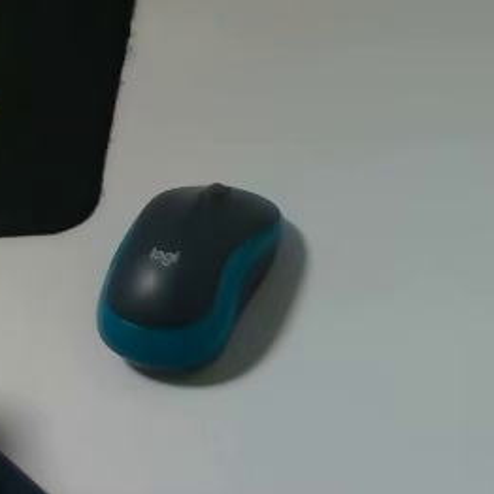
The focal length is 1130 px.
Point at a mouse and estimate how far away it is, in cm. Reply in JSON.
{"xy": [195, 255], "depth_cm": 43.4}
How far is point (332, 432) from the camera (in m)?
0.426
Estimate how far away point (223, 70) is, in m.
0.545
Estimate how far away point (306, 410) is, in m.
0.432
